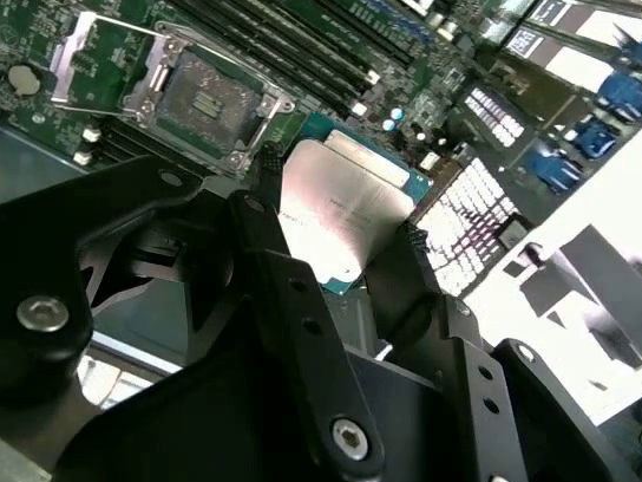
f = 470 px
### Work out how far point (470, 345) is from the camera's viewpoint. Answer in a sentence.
The depth is 10.1 cm.

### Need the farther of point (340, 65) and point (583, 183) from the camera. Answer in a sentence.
I think point (340, 65).

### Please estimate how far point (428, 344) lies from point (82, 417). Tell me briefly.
Roughly 7.5 cm in a straight line.

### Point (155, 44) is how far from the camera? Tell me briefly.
28.7 cm from the camera.

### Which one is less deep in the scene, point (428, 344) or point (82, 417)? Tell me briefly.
Point (82, 417), by the look of it.

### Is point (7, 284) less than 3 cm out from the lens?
no

